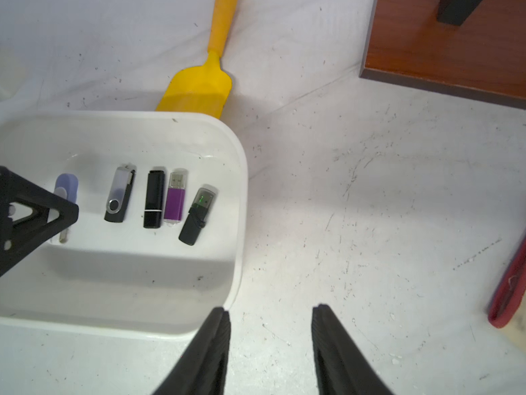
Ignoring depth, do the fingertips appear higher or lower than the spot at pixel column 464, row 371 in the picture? higher
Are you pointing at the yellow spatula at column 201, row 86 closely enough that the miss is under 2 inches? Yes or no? no
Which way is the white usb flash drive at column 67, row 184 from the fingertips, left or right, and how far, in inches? left 7.7 inches
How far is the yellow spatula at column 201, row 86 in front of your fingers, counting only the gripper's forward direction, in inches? about 8.3 inches
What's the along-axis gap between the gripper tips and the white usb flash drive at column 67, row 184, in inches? about 5.3 inches
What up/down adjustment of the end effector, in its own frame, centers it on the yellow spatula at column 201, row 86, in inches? up 2.9 inches
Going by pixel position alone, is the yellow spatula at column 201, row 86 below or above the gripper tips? above
